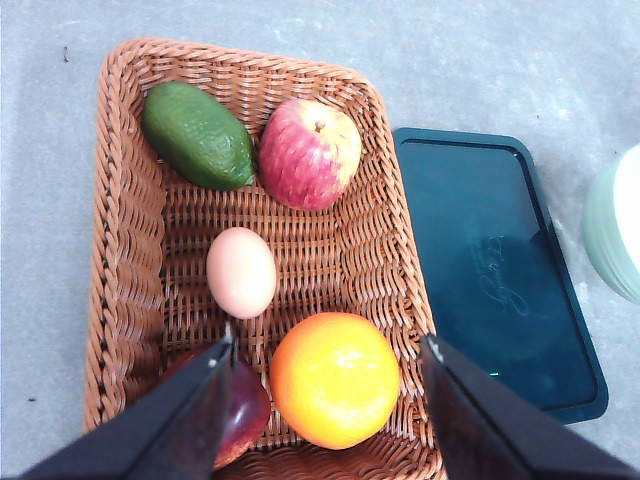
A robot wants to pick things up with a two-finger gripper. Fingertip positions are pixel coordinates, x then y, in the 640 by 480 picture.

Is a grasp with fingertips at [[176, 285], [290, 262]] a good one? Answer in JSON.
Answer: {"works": true}

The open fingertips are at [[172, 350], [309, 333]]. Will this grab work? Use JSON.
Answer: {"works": false, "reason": "slips"}

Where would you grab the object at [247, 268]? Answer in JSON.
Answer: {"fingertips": [[188, 288], [282, 271]]}

